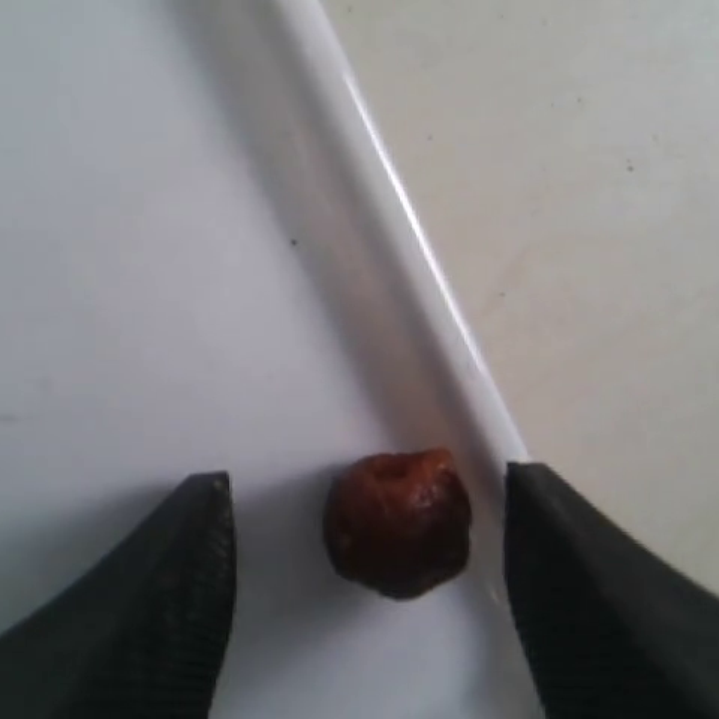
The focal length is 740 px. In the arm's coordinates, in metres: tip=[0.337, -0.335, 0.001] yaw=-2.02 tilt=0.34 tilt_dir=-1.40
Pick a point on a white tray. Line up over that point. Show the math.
White tray: at (62, 270)
Where the gripper would land: (367, 522)
Error right in the picture ~ -0.045 m
Error up in the picture ~ 0.041 m
Picture right, in the arm's axes = (cos(yaw), sin(yaw)) = (cos(-2.02), sin(-2.02)) = (-0.434, -0.901)
Picture up, in the arm's axes = (-sin(yaw), cos(yaw)) = (0.901, -0.434)
Move = error right * picture right + error up * picture up = -0.045 * (-0.434, -0.901) + 0.041 * (0.901, -0.434) = (0.056, 0.023) m
New position = tip + move = (0.337, -0.335) + (0.056, 0.023) = (0.393, -0.312) m
Length of the move = sqrt(0.056**2 + 0.023**2) = 0.061 m
Lined up to begin with (within 0.02 m)? 0.061 >= 0.02, so no
